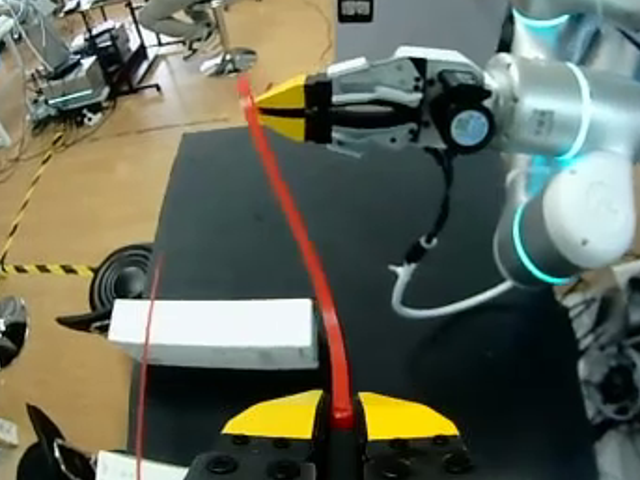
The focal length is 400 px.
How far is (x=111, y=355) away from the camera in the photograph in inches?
54.51

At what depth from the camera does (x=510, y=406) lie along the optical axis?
48.7cm

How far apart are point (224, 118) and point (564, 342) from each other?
2029mm

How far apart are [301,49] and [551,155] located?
8.186ft

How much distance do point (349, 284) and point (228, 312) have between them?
0.695ft

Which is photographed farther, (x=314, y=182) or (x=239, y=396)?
(x=314, y=182)

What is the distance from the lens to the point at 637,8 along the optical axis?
1.113 ft

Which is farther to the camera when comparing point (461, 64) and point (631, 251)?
point (631, 251)

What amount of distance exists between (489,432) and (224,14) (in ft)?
11.46

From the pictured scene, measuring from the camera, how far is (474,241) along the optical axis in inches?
25.39

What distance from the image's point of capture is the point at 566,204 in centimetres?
30.2

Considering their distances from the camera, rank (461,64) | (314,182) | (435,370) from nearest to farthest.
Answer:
(461,64) → (435,370) → (314,182)

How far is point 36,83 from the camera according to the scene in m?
2.39

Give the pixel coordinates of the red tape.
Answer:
[303, 232]

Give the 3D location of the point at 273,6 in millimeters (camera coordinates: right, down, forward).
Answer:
(-428, -1978, 2938)

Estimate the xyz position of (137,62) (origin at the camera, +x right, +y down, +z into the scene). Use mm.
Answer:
(-1359, -1272, 2463)

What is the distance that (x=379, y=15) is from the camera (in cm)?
153.4

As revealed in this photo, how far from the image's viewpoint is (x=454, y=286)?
1.974 ft
